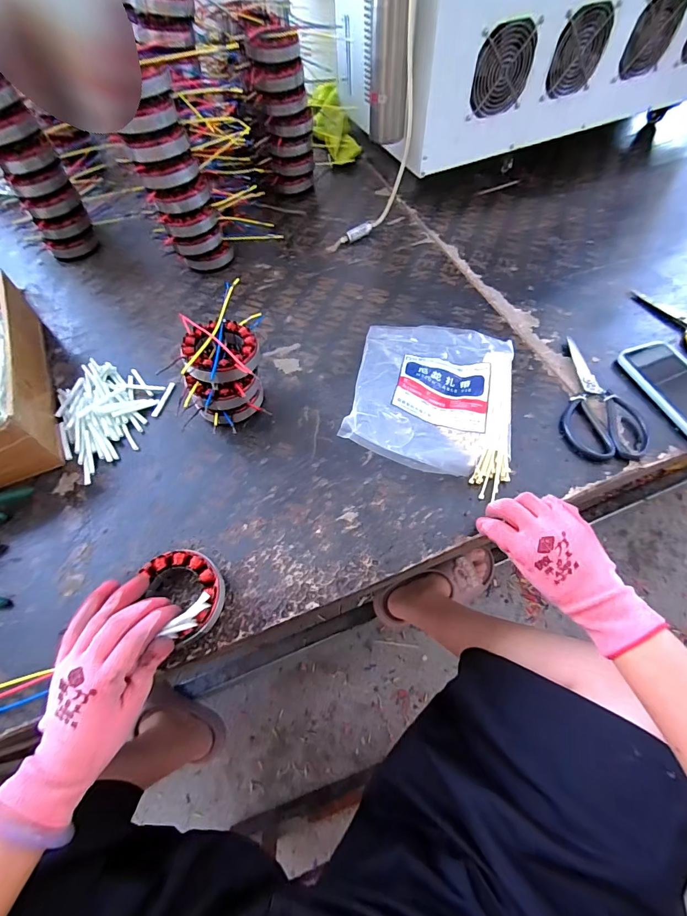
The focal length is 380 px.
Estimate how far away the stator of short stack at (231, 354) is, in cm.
45.0
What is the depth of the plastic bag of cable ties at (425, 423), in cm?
49.0
